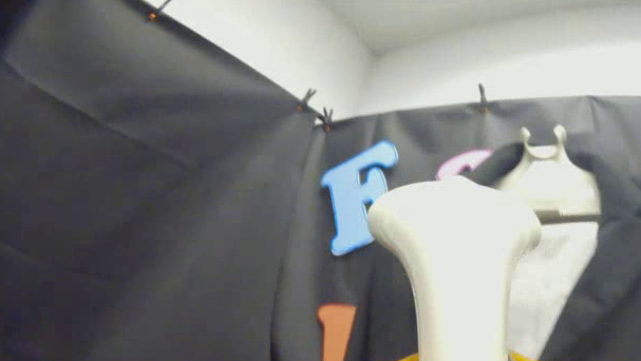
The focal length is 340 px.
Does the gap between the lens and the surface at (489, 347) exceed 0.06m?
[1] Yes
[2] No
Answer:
[1]
